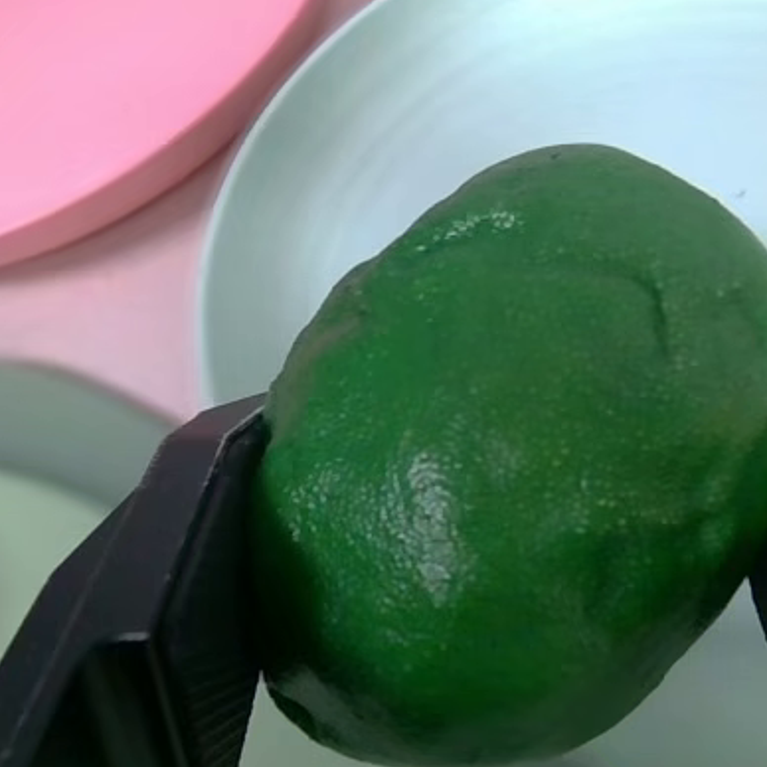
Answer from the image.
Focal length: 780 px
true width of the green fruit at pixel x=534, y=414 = 5.0 cm.
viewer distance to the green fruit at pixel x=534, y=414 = 6.7 cm.
